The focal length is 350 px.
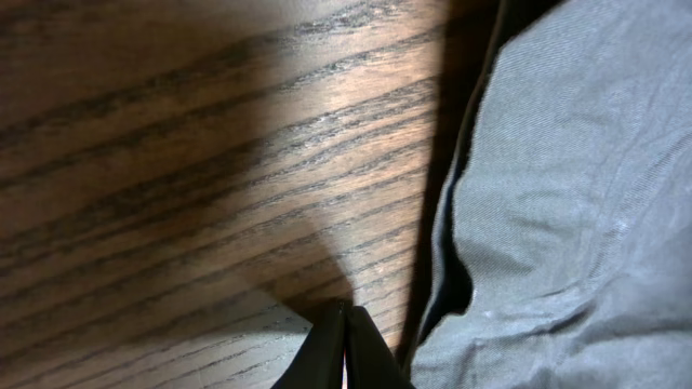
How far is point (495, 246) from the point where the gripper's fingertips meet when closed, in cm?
4.8

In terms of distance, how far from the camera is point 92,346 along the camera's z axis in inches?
3.08

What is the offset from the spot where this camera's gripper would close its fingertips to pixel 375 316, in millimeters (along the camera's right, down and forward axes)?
(9, 2, 8)

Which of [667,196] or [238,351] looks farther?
[667,196]

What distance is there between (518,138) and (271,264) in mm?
70

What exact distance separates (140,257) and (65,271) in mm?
14

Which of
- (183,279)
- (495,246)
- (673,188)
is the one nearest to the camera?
(183,279)

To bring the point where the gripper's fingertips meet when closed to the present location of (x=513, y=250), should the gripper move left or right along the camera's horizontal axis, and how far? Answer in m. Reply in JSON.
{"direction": "right", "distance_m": 0.050}

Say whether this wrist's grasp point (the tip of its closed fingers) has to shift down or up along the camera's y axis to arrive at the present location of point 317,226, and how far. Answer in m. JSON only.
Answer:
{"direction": "up", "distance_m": 0.026}

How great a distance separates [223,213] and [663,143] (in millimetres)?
136

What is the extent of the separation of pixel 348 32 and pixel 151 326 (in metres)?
0.079

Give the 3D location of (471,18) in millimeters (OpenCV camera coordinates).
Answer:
(28, -40, 79)

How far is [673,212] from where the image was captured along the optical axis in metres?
0.130

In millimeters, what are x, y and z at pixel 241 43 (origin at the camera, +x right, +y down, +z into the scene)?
(-20, -29, 66)

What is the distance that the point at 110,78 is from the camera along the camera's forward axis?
0.061 m

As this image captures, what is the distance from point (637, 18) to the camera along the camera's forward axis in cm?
8.7

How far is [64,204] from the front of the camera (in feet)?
0.216

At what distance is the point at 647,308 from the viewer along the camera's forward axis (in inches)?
5.93

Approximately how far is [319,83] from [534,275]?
0.289 ft

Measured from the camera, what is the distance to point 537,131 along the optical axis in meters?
0.092

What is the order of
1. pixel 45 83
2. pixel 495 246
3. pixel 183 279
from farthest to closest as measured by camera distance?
1. pixel 495 246
2. pixel 183 279
3. pixel 45 83

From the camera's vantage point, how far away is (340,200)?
0.085 meters

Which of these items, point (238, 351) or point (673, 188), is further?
point (673, 188)

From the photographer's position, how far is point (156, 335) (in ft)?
0.270

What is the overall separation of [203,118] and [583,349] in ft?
0.547

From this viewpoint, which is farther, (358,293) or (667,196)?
(667,196)

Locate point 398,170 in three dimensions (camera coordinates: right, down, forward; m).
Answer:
(0.013, -0.006, 0.087)
